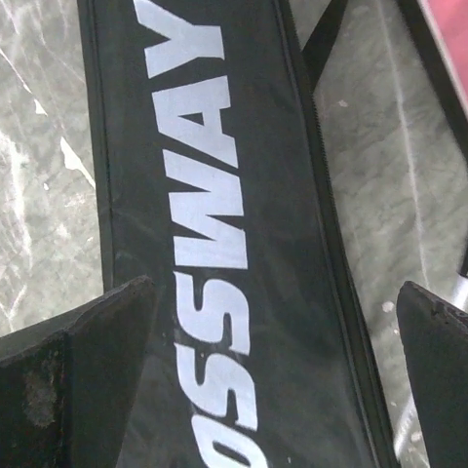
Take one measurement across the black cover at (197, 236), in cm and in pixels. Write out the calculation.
Physical span ≈ 15.5 cm
Edges: (103, 245), (337, 224)
Span in the image = sqrt((337 - 103)^2 + (245 - 224)^2) = 235 px
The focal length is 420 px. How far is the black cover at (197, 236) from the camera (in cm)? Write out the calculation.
Distance from the camera = focal length * physical span / span in the image = 420 * 15.5 / 235 = 27.7 cm
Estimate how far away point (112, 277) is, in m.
0.278
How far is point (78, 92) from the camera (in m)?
0.266
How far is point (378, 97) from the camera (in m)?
0.254
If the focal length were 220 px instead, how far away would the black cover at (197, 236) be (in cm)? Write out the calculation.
Distance from the camera = focal length * physical span / span in the image = 220 * 15.5 / 235 = 14.5 cm
